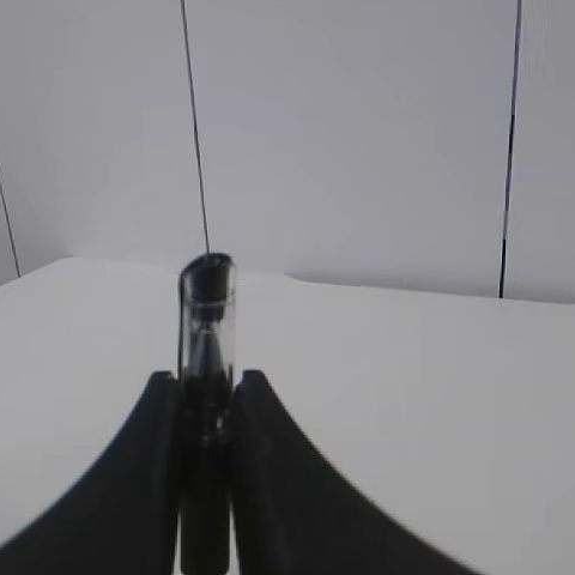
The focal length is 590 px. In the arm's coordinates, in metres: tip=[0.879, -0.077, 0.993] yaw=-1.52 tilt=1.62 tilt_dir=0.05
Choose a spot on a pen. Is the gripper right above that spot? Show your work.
Pen: pixel (207, 358)
Spot straight below the gripper: (203, 387)
Gap right in the picture ≈ 0.002 m
Gap up in the picture ≈ -0.009 m (as if seen from straight overhead; perspective puts the point's pixel above the landing spot)
Picture right, in the arm's axes = (cos(yaw), sin(yaw)) = (cos(-1.52), sin(-1.52)) = (0.051, -0.999)
Picture up, in the arm's axes = (-sin(yaw), cos(yaw)) = (0.999, 0.051)
Move = gap right × picture right + gap up × picture up = 0.002 × (0.051, -0.999) + (-0.009) × (0.999, 0.051) = (-0.009, -0.002) m
Goal = tip + move = (0.879, -0.077) + (-0.009, -0.002) = (0.870, -0.079) m
Length of the move = √((-0.009)² + (-0.002)²) = 0.009 m
Lined up (within 0.02 m)? 0.009 < 0.02, so yes
